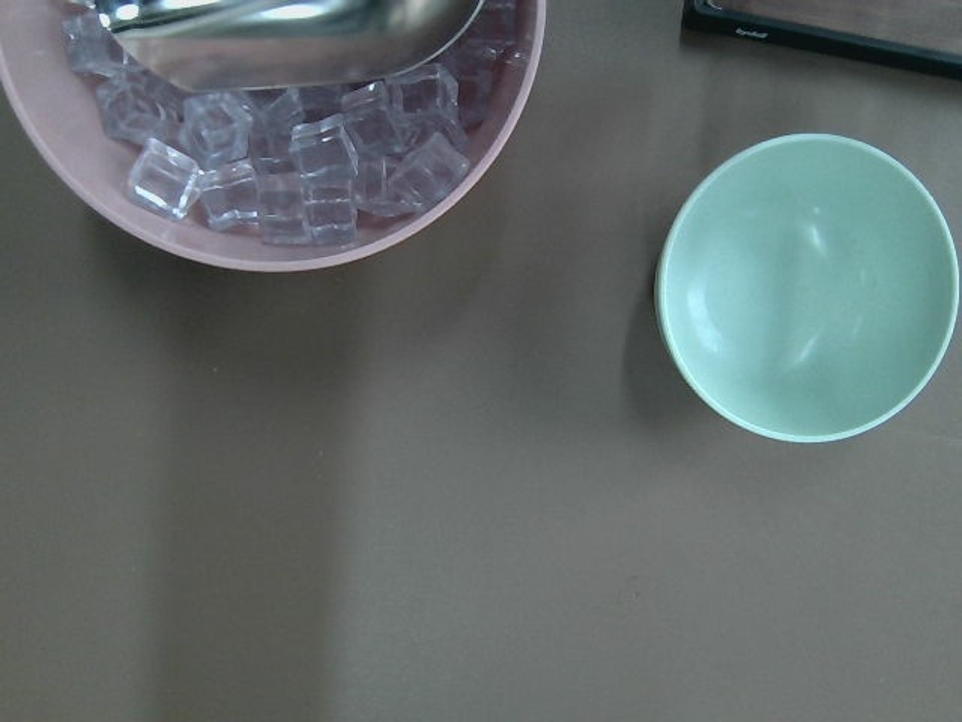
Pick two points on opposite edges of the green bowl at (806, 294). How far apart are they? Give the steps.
Physical size ≈ 13.5 cm
Edges: (741, 425), (878, 150)
Apparent size = √((878 - 741)² + (425 - 150)²) = 307 px
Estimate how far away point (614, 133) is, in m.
0.355
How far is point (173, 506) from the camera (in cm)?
34.8
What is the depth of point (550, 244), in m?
0.355
